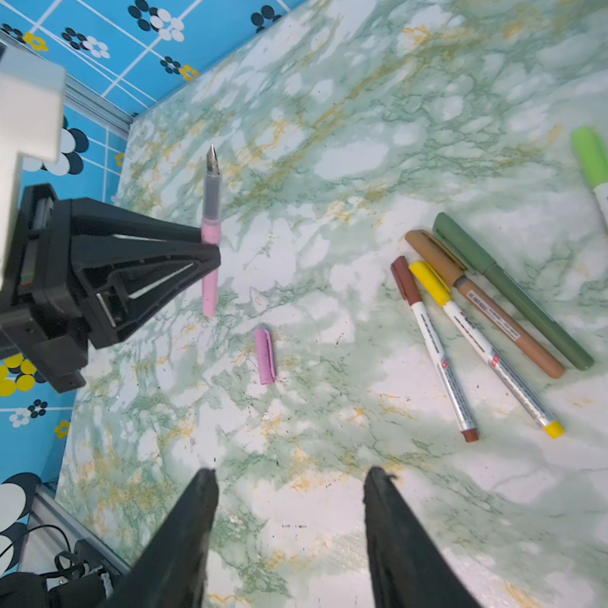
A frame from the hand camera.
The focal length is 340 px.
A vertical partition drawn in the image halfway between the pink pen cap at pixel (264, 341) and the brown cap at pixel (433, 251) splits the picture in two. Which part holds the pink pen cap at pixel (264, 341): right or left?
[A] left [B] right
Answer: A
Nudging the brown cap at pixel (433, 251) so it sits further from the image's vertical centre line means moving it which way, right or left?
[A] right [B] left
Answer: A
